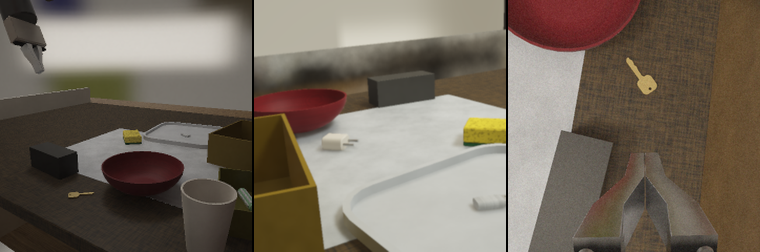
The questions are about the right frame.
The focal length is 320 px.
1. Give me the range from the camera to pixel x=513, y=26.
387 millimeters
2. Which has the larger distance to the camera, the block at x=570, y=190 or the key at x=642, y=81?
The key
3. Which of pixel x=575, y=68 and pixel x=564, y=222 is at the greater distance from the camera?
Pixel x=575, y=68
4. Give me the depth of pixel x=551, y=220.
345 millimeters
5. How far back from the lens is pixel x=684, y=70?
440 millimeters
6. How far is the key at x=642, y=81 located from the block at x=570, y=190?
171 millimeters
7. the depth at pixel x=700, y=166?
428 millimeters
